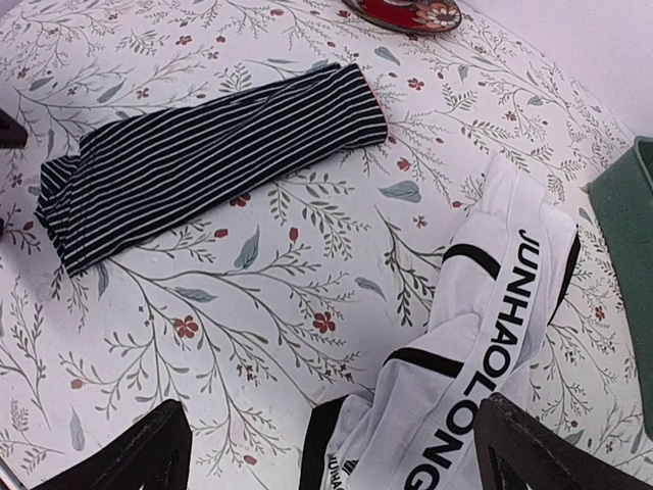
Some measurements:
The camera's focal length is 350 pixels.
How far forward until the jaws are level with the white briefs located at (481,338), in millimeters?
85 millimeters from the fingertips.

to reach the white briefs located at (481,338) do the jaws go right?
yes

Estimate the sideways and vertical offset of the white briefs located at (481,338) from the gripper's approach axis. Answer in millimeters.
You'd move 91 millimeters to the right and 46 millimeters down.

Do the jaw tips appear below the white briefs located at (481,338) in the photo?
Yes.

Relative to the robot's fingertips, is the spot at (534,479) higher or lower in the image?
The spot at (534,479) is lower in the image.

